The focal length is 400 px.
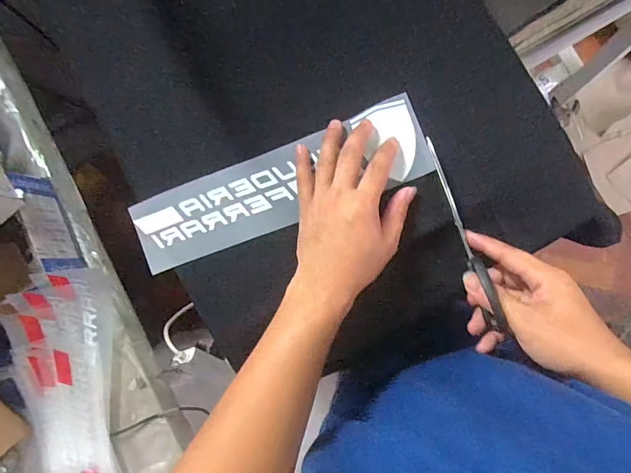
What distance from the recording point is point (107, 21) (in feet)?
2.847

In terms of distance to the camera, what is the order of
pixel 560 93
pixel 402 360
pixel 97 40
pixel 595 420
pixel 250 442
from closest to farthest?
pixel 595 420 < pixel 250 442 < pixel 402 360 < pixel 97 40 < pixel 560 93

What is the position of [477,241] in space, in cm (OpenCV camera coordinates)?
(14.6, 0.5, 35.1)

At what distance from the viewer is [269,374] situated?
31.8cm

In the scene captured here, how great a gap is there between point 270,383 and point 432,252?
0.219m

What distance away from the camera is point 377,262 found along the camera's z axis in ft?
1.153

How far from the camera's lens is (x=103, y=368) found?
578mm

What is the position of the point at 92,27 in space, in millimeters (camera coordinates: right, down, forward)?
(-439, -417, 847)

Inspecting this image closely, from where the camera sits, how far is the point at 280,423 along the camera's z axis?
31.0 cm

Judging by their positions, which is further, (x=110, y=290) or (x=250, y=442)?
(x=110, y=290)

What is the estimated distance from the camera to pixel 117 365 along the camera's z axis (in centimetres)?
58.4

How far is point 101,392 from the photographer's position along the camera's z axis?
1.894 feet

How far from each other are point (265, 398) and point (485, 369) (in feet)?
0.595

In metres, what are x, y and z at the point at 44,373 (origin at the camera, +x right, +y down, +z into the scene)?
(-0.364, 0.187, 0.583)

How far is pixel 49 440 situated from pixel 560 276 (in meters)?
0.663

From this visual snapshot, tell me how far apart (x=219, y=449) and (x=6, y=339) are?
43.9 centimetres

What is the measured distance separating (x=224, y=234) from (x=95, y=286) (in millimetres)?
256

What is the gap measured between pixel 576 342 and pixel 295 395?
21.5 centimetres

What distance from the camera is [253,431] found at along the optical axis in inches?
11.85

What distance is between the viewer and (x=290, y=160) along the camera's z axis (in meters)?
0.412

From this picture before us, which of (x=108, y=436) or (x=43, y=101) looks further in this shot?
(x=43, y=101)

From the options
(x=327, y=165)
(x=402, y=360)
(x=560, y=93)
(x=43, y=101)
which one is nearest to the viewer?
(x=327, y=165)

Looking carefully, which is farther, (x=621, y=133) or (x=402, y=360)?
(x=621, y=133)
